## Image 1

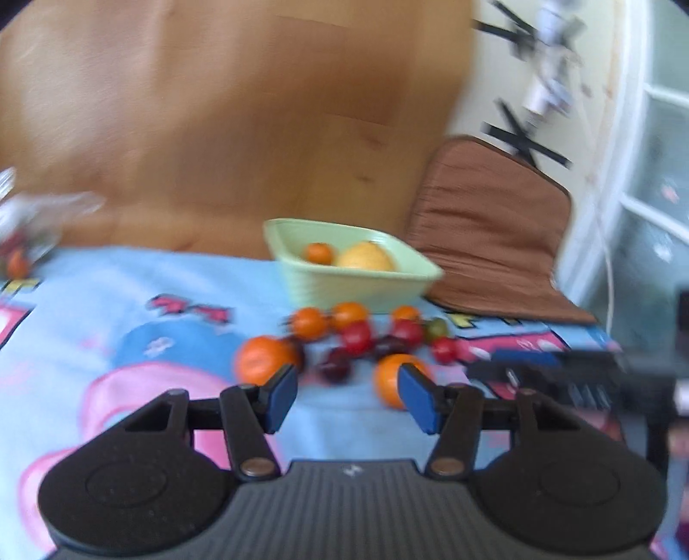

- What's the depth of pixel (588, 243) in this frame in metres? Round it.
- ~0.55 m
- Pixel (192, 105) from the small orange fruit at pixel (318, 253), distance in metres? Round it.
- ~0.25 m
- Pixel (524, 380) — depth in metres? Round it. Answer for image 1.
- ~0.16 m
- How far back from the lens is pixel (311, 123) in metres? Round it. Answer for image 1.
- ~0.36 m
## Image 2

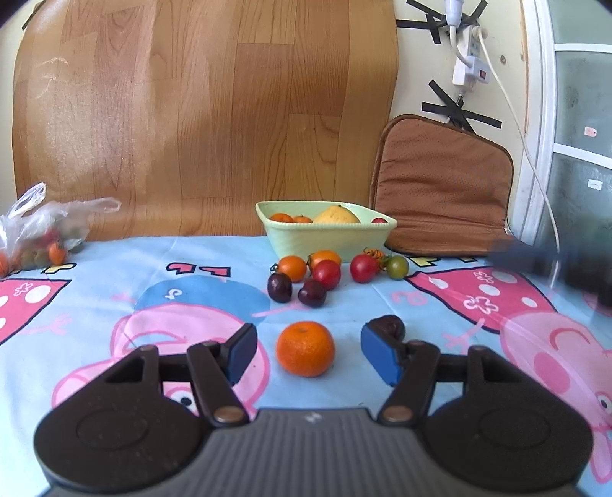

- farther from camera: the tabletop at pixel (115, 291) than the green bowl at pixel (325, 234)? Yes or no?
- no
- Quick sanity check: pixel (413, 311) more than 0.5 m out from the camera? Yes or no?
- no
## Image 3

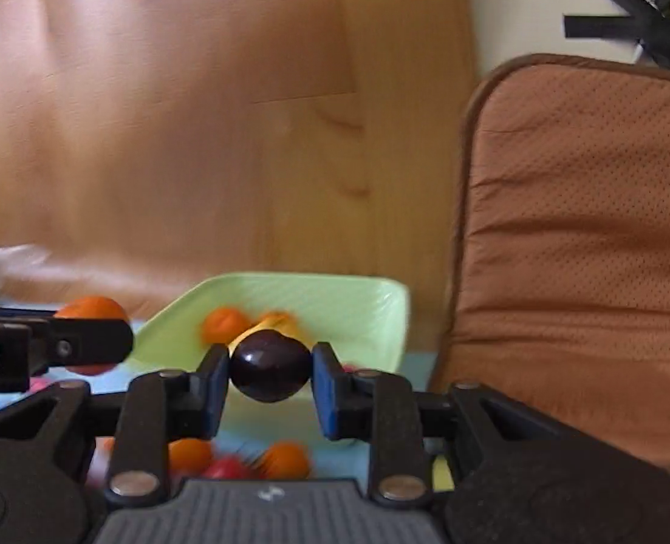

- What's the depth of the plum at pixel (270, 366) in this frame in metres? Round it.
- ~0.13 m
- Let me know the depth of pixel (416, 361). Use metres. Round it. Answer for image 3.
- ~0.34 m
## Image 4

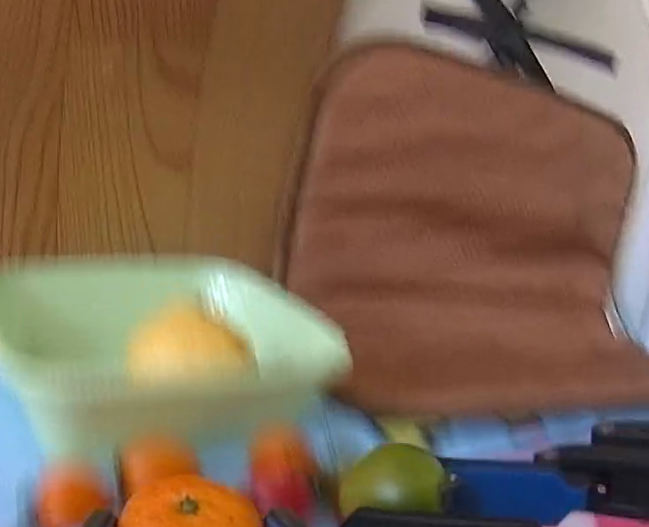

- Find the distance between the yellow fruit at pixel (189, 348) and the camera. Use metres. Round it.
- ~0.29 m
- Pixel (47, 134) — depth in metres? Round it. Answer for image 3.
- ~0.41 m
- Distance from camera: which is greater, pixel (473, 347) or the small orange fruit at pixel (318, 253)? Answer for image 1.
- the small orange fruit at pixel (318, 253)
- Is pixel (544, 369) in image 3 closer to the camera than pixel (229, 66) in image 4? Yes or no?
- yes
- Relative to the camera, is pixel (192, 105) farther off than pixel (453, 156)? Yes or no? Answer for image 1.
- no
